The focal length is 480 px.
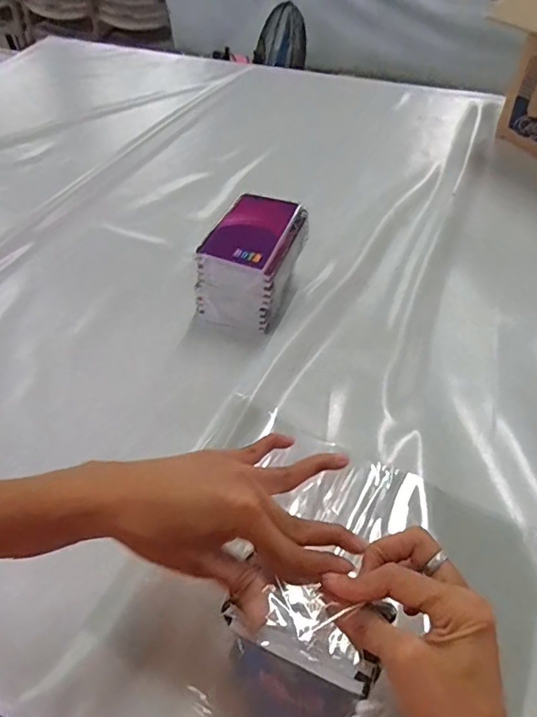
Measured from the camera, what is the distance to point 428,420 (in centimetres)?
51.4

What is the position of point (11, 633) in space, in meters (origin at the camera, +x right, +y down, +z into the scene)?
(-0.210, 0.224, 0.391)

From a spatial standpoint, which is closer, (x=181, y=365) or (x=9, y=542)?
(x=9, y=542)

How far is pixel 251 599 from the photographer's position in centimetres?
26.5

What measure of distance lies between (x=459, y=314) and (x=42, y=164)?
2.668 ft

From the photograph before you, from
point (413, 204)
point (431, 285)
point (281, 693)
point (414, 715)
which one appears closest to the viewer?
point (414, 715)

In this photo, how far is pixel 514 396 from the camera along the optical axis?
537 millimetres

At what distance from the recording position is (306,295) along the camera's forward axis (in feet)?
2.153

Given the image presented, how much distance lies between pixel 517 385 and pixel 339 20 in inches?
73.07

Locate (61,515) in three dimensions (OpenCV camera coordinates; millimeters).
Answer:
(-111, 84, 257)

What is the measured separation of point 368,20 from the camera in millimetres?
1842

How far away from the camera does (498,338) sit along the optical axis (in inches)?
23.58

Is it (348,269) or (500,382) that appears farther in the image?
(348,269)

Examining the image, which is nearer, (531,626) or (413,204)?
(531,626)

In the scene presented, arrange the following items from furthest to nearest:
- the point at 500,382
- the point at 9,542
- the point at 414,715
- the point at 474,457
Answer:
the point at 500,382 → the point at 474,457 → the point at 9,542 → the point at 414,715

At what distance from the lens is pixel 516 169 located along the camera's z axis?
2.845 feet

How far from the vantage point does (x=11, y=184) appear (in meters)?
0.867

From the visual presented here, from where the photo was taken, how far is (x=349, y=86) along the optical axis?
44.27 inches

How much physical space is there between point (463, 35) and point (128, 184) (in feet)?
4.770

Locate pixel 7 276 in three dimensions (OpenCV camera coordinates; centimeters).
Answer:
(-36.4, -11.4, 66.9)

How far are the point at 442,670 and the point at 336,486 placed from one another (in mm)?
252

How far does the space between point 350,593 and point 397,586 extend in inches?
1.06

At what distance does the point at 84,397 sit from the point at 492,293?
544 mm
